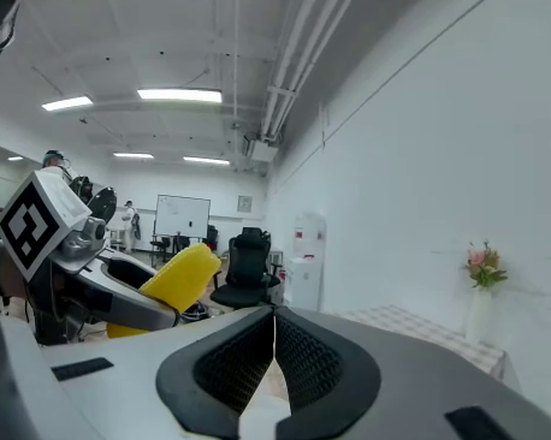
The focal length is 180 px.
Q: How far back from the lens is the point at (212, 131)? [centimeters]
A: 398.1 centimeters
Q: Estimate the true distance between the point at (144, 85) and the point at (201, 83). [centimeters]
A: 112.7 centimeters
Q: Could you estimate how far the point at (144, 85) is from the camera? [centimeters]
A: 243.4 centimeters
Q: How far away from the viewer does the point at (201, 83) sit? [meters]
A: 2.568 meters
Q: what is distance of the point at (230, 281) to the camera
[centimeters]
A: 211.7 centimeters
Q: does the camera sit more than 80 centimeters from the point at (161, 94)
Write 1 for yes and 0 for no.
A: 1
